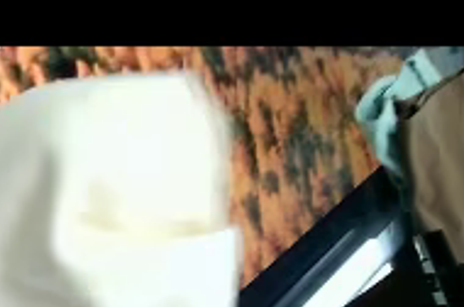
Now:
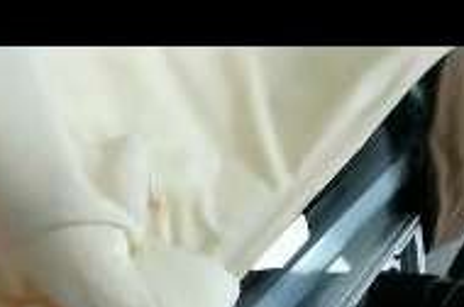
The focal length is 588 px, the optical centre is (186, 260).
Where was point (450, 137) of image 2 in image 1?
[447, 196]
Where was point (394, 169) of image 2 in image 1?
[387, 233]
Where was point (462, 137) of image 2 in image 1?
[462, 195]
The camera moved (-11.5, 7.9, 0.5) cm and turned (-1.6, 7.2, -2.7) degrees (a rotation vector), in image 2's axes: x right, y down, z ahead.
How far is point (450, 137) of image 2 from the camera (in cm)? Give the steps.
Match in image 1: (447, 196)
Lens distortion: small
With the camera's turn undone = (447, 196) rotated by (1.6, -7.2, 2.7) degrees = (366, 193)
Disparity in x = 366 - 450 = -84 px
Pixels from centre = 366 - 186 = 180 px
Depth = (focal length * move right - pixels from centre * move ahead) / disparity = (588 * (-11.5) - 180 * 0.5) / (-84) = (-6762 - 90) / (-84) = -6852 / (-84) = 81.6 cm
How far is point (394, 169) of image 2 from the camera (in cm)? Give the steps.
Match in image 1: (387, 233)
Lens distortion: small
With the camera's turn undone = (387, 233) rotated by (1.6, -7.2, 2.7) degrees = (309, 225)
Disparity in x = 309 - 394 = -85 px
Pixels from centre = 309 - 186 = 123 px
Depth = (focal length * move right - pixels from centre * move ahead) / disparity = (588 * (-11.5) - 123 * 0.5) / (-85) = (-6762 - 61.5) / (-85) = -6823.5 / (-85) = 80.3 cm
